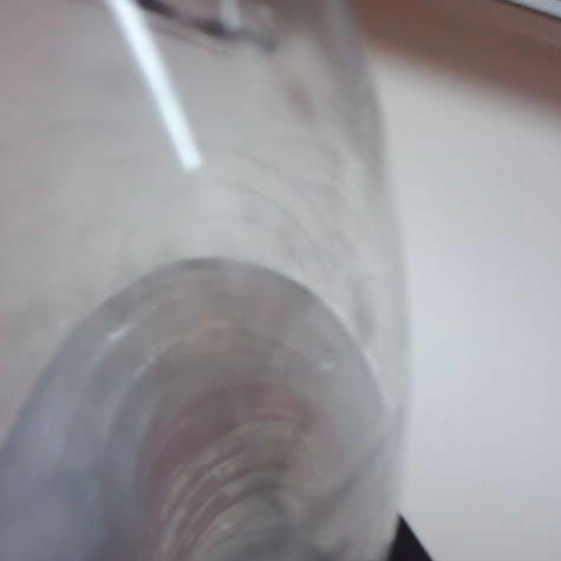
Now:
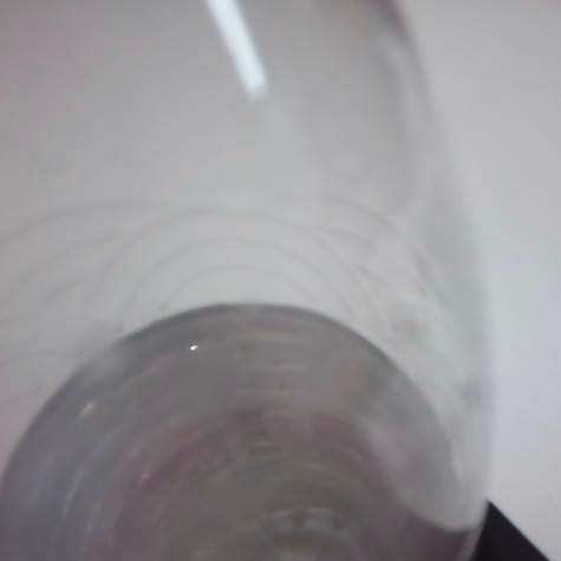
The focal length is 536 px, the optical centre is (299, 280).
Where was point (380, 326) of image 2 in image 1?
[448, 545]
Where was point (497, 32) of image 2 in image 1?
out of view
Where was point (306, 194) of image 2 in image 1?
[390, 378]
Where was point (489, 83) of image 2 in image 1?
out of view
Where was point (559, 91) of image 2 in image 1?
out of view
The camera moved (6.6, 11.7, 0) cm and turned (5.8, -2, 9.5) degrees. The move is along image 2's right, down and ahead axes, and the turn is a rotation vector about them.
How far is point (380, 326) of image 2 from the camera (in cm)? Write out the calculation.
Match in image 1: (448, 545)
Lens distortion: small
Corrected for the turn = (448, 545) rotated by (-5.8, 2, -9.5) degrees = (527, 587)
Parallax in y = 587 - 326 = 261 px
Pixels from centre = 587 - 280 = 307 px
Depth = (focal length · move down - pixels from centre · move ahead) / parallax = (536 · 11.7 - 307 · 0) / 261 = (6271.2 - 0) / 261 = 6271.2 / 261 = 24.0 cm
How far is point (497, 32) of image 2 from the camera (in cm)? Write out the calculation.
Match in image 1: out of view, so can't triangulate
Depth ≈ 35.0 cm
